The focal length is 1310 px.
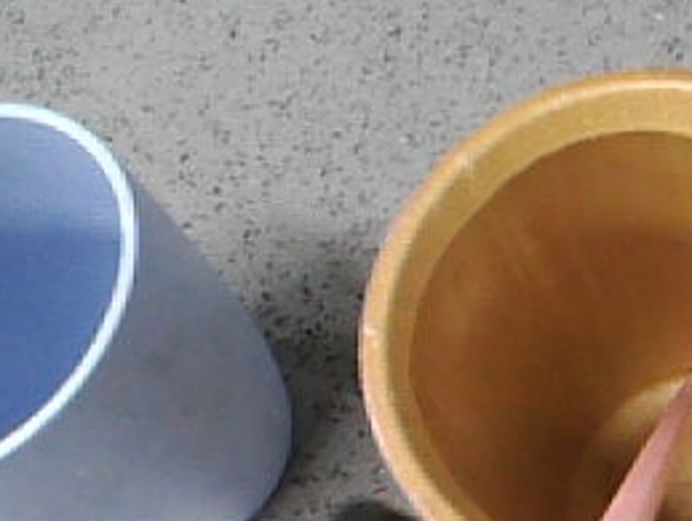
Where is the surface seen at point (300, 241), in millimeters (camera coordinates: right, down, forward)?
(-12, -5, 363)

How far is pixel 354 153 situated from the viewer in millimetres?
369

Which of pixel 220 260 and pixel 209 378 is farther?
pixel 220 260

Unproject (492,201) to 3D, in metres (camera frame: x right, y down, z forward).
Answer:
(0.023, -0.009, 0.206)

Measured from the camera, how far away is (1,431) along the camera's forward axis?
12.42 inches

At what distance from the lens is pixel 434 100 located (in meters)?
0.37

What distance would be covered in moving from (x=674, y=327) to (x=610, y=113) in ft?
0.26

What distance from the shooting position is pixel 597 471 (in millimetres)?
284

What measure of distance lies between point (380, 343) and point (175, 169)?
20.7 centimetres

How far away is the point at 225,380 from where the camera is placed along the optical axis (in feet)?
0.93

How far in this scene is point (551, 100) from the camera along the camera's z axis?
200 millimetres

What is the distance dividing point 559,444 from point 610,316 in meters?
0.03

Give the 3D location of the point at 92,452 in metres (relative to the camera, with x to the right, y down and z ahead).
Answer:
(-0.045, 0.035, 0.249)

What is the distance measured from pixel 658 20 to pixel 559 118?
0.17 meters

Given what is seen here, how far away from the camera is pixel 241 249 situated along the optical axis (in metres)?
0.37

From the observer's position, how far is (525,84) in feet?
1.18

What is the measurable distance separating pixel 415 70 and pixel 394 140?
23mm

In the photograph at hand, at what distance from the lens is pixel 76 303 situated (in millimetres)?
327

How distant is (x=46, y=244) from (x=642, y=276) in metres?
0.14
